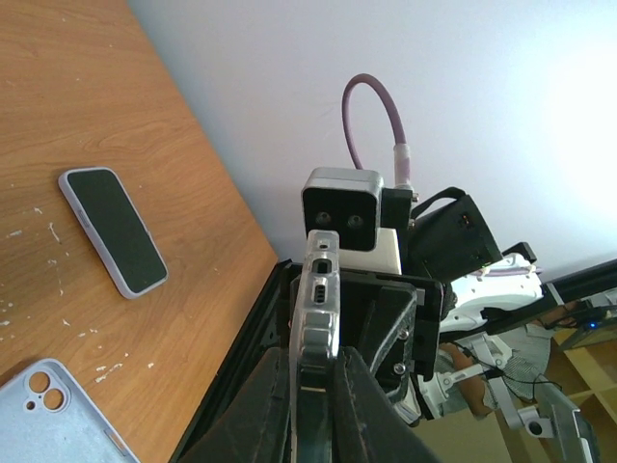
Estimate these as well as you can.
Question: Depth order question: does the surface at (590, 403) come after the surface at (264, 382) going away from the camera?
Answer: yes

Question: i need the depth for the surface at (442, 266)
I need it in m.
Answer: 0.282 meters

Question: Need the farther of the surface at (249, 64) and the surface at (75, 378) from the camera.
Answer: the surface at (249, 64)

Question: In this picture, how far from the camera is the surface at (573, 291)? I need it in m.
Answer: 0.749 meters

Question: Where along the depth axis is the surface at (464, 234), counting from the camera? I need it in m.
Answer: 0.275 meters

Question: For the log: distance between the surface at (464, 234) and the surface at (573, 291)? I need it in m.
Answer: 0.645 meters

